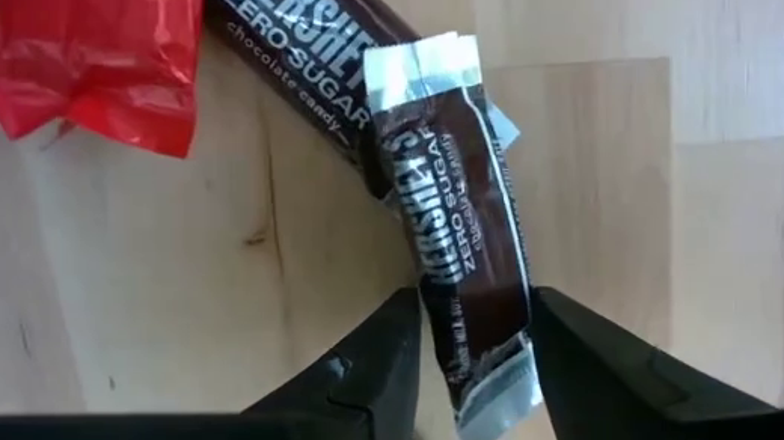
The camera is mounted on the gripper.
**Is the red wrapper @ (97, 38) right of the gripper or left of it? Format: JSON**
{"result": "left"}

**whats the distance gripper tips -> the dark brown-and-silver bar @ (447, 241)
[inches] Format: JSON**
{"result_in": 1.0}

